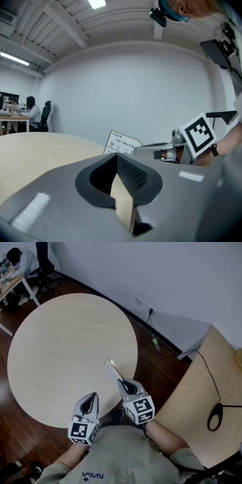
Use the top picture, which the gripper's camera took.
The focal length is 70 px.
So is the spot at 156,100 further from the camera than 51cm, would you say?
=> Yes.
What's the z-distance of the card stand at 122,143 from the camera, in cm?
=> Approximately 20.8cm.
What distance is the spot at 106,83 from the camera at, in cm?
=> Close to 116.7cm.
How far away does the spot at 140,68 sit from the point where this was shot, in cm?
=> Maybe 104.4cm.
